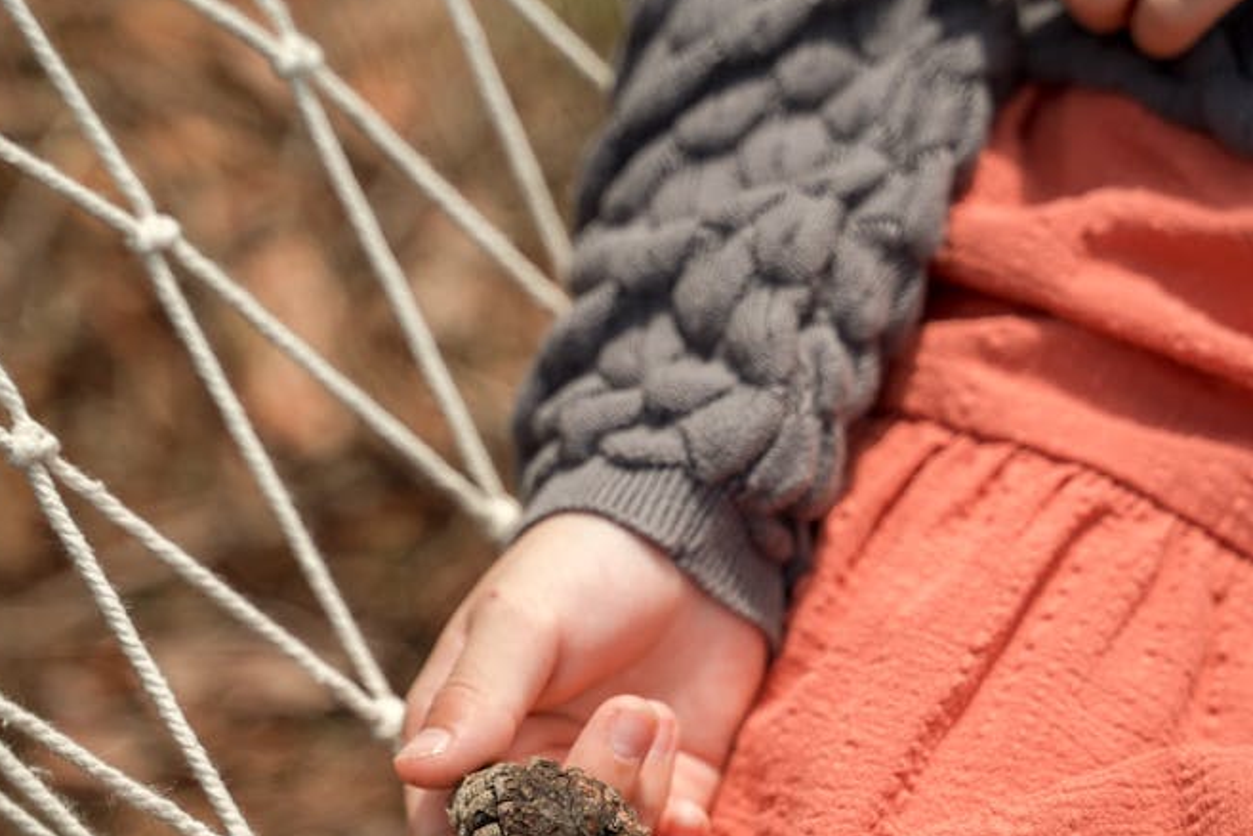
> Depth to the ribbed sweater cuff at (674,531), please.
77.6 centimetres
> Pixel (1236,178) is how far from the camera?
78.4 centimetres
> Estimate depth: pixel (599,607).
76.9 centimetres
> How far away from the viewer does pixel (1242,184) sit?
78.3 centimetres
> How far is it from the ribbed sweater cuff at (674,531) over to pixel (599,607)?
3.0 centimetres
> distance pixel (1236,178) and pixel (1242,184)
0.3 centimetres
